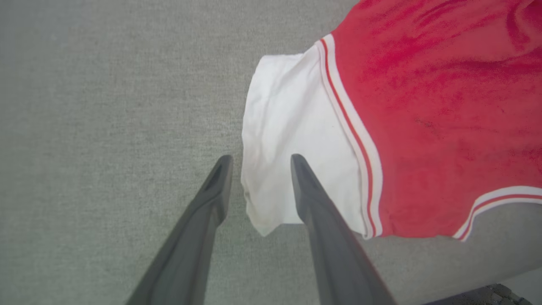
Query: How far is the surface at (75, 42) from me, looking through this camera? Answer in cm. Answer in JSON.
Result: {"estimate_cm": 16.7}
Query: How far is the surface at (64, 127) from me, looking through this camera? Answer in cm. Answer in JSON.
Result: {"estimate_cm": 14.9}
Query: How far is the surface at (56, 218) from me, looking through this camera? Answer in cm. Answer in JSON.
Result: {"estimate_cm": 13.5}
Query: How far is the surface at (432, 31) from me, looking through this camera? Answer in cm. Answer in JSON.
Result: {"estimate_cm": 19.1}
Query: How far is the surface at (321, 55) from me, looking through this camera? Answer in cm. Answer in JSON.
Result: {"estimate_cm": 17.9}
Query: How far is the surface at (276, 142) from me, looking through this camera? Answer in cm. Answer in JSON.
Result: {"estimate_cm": 15.9}
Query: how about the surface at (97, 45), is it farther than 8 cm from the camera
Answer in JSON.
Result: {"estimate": true}
